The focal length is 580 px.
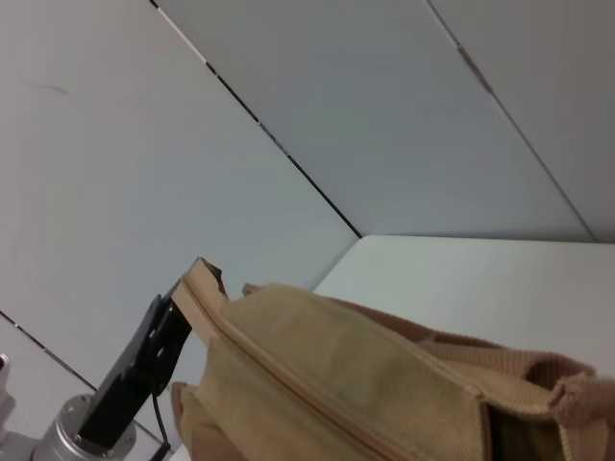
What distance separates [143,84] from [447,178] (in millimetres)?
421

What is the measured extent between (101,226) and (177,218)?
0.10m

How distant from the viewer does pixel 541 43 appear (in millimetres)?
411

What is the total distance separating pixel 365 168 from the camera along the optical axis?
0.72 metres

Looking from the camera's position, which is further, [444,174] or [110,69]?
[110,69]

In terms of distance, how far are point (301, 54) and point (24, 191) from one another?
383mm

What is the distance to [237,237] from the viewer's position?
83.4 cm

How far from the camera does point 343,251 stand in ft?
2.95

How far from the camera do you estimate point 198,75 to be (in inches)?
31.64

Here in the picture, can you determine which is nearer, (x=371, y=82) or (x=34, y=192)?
(x=371, y=82)

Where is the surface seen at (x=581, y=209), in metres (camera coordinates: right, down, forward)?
(0.234, -0.019, 0.513)

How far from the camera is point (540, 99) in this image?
1.477 ft

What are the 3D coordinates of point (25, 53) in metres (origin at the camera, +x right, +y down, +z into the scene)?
(-0.351, -0.218, 0.715)

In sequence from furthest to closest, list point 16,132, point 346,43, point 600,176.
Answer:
point 16,132
point 346,43
point 600,176

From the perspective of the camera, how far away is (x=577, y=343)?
44.9 cm

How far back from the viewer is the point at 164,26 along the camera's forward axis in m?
0.78

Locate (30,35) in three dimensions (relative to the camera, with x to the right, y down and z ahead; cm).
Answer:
(-34.6, -24.0, 71.6)

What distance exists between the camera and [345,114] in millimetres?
663

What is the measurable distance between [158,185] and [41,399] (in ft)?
1.01

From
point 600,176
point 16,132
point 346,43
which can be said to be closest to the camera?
point 600,176

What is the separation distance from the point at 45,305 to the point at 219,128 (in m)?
0.33

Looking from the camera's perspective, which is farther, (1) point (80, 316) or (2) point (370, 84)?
(1) point (80, 316)

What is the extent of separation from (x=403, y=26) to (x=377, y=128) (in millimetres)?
155
